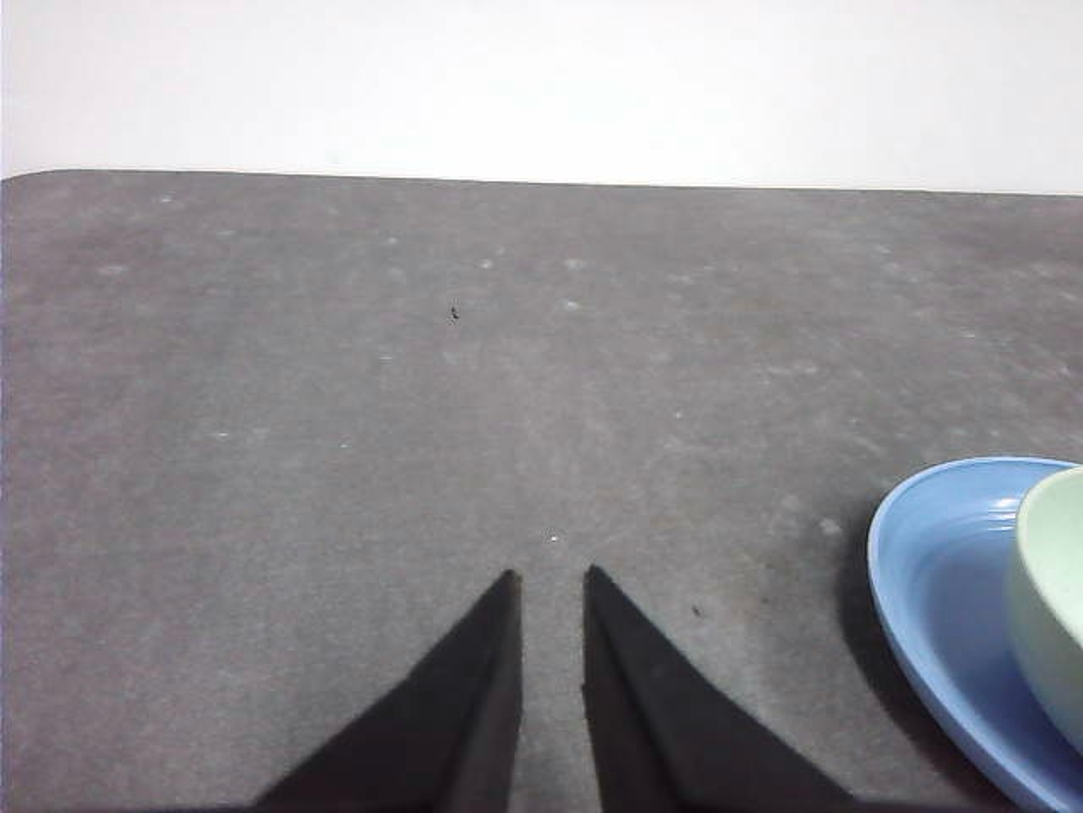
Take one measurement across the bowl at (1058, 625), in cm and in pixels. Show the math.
Actual size ≈ 7.6 cm
Opposite edges: (1044, 480), (1044, 707)
Size in the image = 707 - 480 = 227 px
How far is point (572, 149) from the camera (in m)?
0.719
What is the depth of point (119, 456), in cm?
33.4
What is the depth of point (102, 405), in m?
0.365
